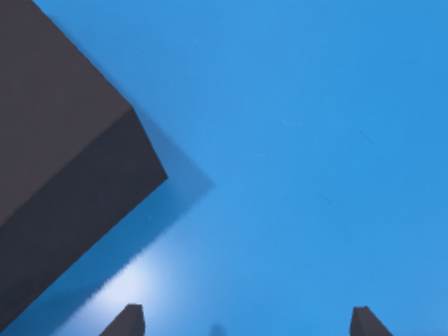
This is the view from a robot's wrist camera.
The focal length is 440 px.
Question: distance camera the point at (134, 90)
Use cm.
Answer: 26.9 cm.

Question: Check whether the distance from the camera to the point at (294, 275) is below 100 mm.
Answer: No.

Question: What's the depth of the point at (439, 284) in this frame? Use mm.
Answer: 221 mm.

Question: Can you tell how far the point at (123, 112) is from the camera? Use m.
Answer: 0.166 m.

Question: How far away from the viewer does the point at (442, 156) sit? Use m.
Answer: 0.247 m.

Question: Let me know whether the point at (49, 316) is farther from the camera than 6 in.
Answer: Yes.

